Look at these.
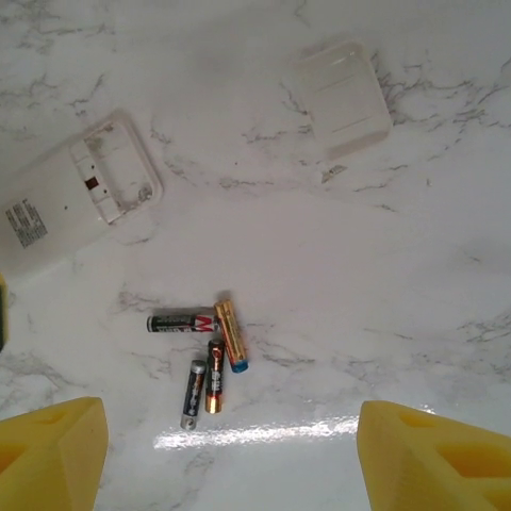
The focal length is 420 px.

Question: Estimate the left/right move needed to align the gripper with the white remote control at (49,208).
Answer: left: 10.9 cm

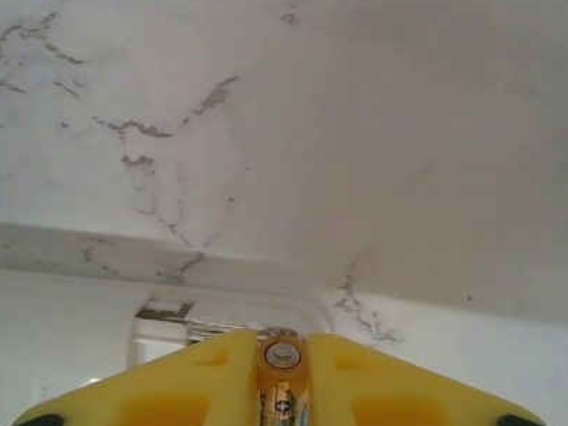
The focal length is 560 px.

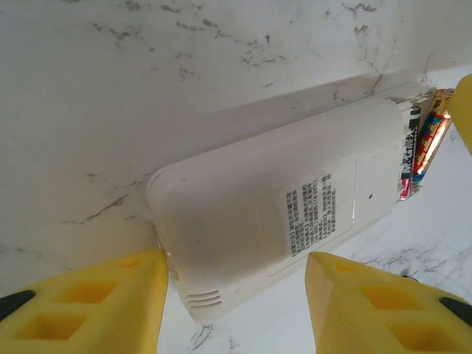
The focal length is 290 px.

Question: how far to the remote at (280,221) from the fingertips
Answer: 2.1 cm

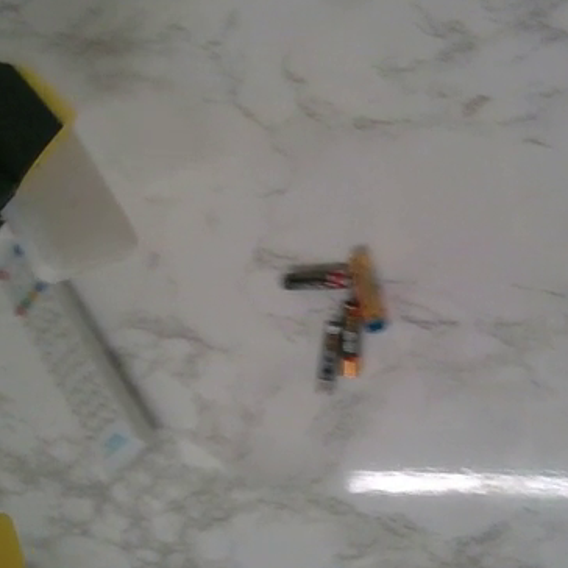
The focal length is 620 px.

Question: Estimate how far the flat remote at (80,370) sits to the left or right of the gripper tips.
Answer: left: 16.9 cm

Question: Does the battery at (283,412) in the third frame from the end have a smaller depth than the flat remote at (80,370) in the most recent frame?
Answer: yes

